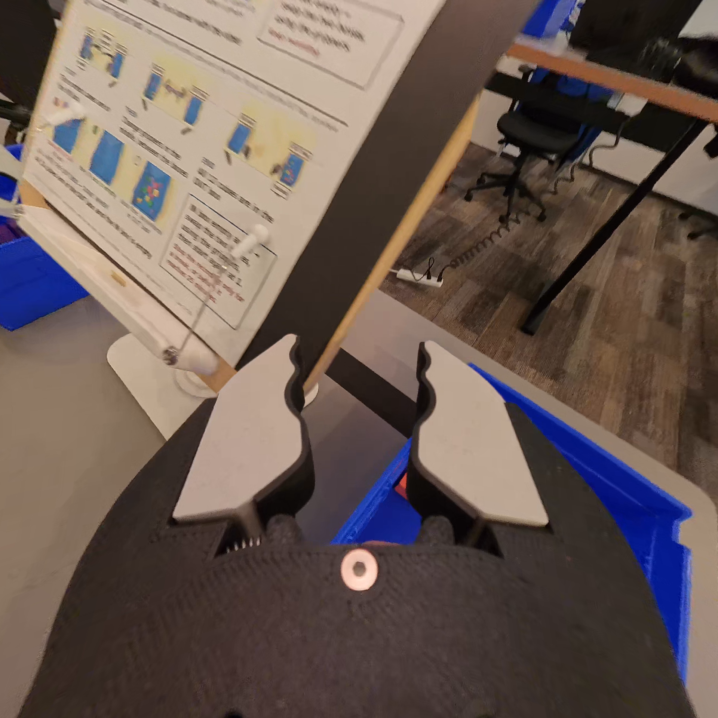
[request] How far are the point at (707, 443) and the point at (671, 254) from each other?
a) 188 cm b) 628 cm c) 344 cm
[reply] a
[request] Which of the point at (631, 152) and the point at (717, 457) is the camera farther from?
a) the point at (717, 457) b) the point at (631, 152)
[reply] b
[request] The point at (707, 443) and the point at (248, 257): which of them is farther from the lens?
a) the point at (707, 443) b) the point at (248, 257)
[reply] a
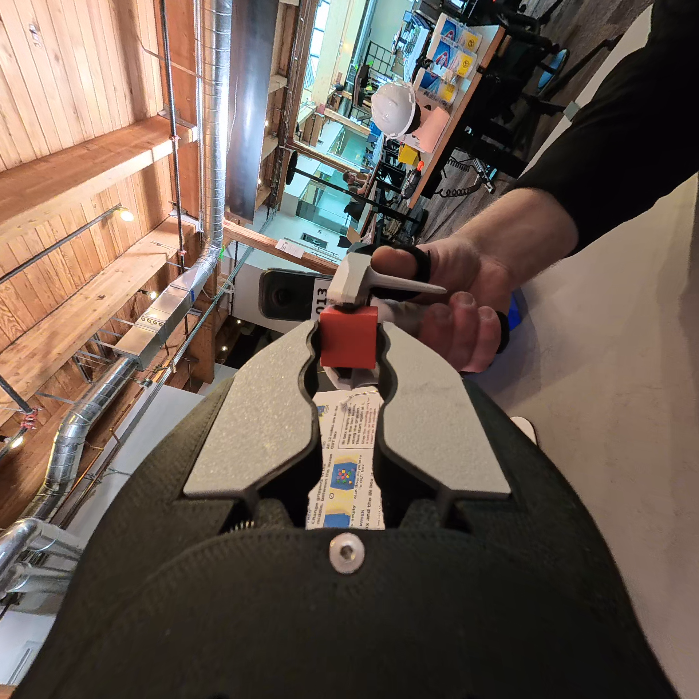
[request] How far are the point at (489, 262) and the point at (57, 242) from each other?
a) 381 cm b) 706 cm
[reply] a
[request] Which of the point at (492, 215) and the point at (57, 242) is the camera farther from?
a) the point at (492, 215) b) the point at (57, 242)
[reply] b
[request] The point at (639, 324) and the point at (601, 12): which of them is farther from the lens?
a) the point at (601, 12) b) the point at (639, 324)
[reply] a
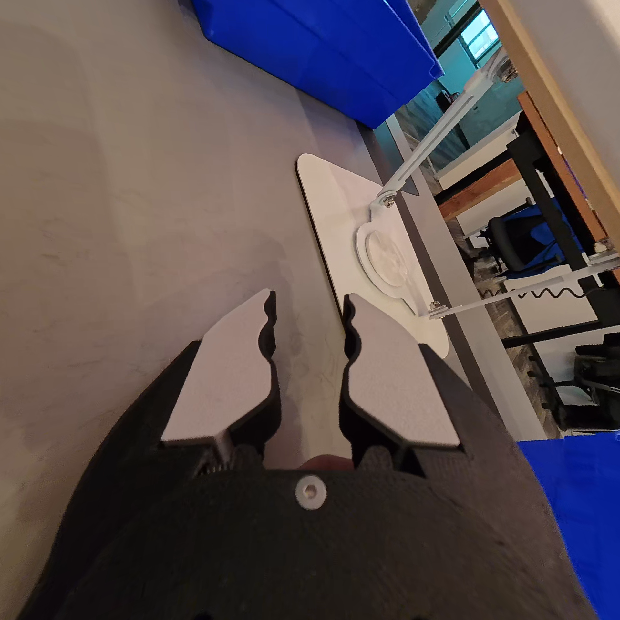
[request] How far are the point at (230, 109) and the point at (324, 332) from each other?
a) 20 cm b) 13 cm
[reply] a
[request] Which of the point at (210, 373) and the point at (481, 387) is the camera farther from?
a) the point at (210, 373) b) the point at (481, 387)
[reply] b
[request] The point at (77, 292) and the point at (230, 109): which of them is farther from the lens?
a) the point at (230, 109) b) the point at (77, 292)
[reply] a
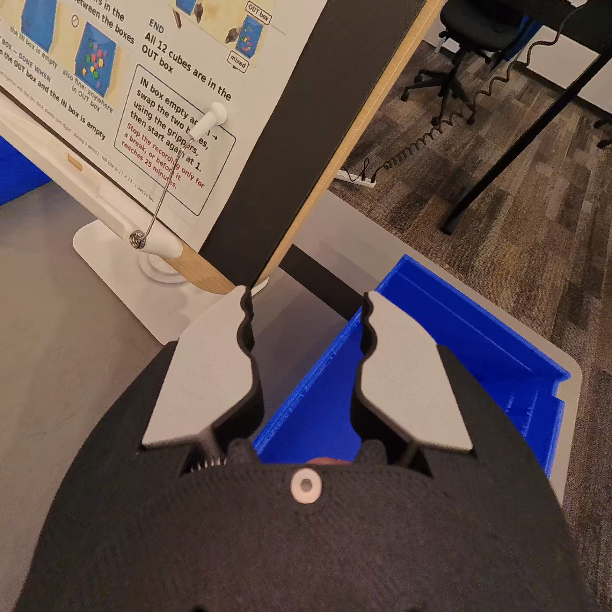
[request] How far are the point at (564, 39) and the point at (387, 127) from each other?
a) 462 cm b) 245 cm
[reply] b
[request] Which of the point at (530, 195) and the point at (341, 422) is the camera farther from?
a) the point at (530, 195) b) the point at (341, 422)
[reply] a
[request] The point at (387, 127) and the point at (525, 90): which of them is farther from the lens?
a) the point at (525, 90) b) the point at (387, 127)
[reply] a
